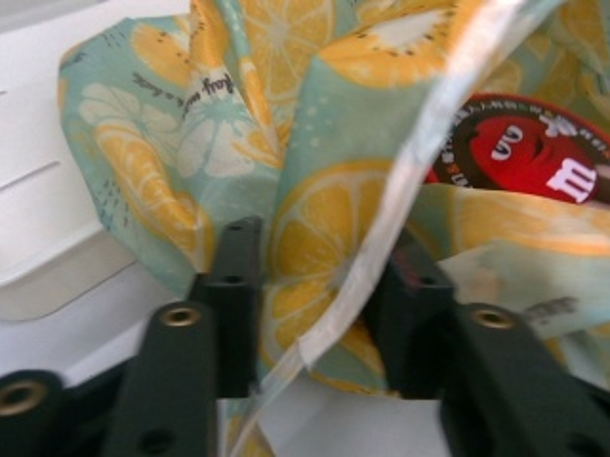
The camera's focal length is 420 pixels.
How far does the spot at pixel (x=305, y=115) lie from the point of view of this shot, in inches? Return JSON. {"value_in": 3.1}
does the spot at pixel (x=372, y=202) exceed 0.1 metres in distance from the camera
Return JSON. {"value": false}
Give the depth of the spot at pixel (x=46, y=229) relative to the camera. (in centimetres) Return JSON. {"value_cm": 16.7}
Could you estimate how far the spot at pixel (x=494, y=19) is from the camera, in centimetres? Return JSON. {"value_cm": 7.0}
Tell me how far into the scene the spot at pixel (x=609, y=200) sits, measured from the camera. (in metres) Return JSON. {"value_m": 0.116}
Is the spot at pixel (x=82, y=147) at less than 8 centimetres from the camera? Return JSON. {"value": false}
